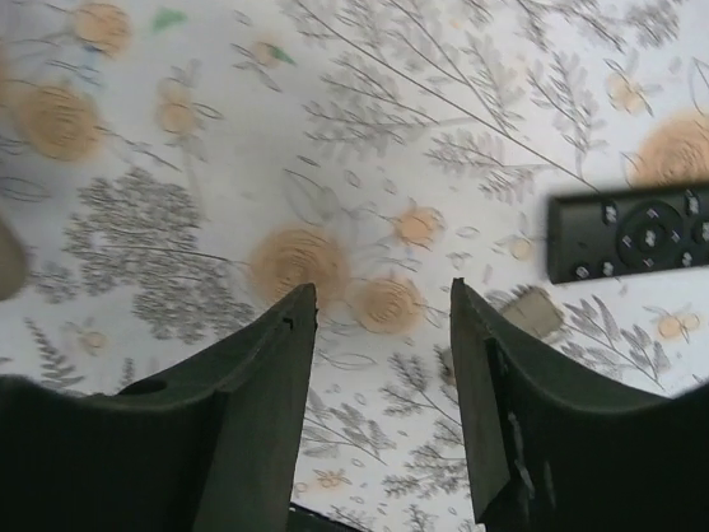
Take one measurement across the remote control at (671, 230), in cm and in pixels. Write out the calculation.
Physical span ≈ 3.6 cm
Edges: (667, 187), (675, 268)
Span in the image = √((675 − 667)² + (268 − 187)²) = 81 px
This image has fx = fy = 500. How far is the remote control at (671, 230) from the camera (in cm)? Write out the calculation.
Depth = focal length × physical span ÷ span in the image = 500 × 3.6 ÷ 81 = 22.2 cm
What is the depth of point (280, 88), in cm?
18.9
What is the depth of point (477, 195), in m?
0.210
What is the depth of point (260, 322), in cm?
11.1
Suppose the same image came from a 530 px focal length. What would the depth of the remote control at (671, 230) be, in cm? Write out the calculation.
Depth = focal length × physical span ÷ span in the image = 530 × 3.6 ÷ 81 = 23.6 cm
